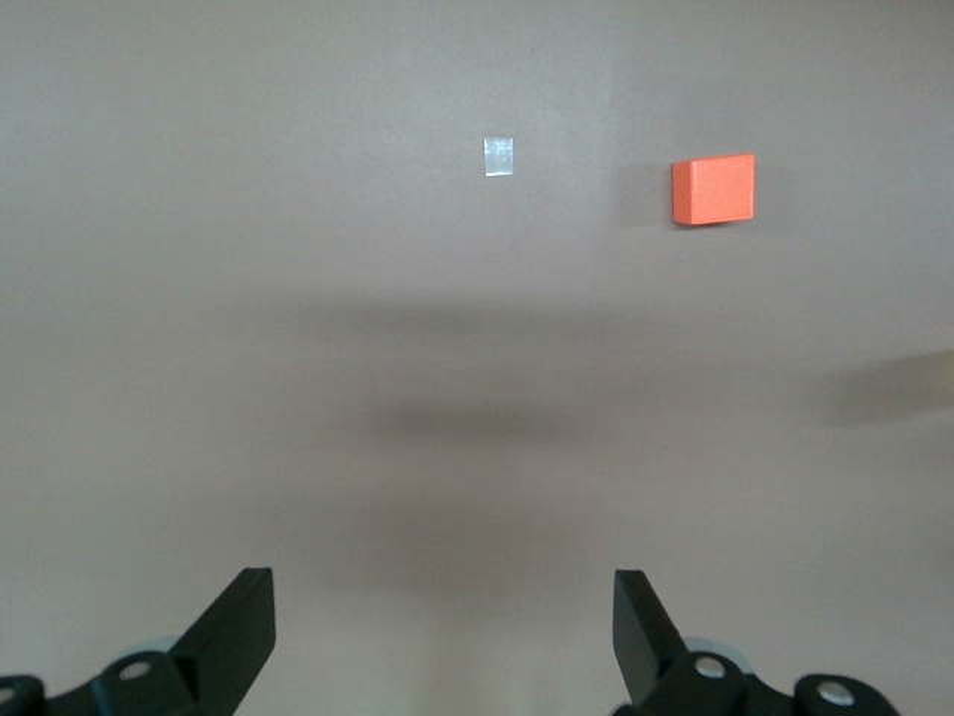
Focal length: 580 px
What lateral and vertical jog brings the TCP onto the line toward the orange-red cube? Right 19.1 cm, up 17.5 cm.
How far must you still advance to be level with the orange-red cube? 30.3 cm.
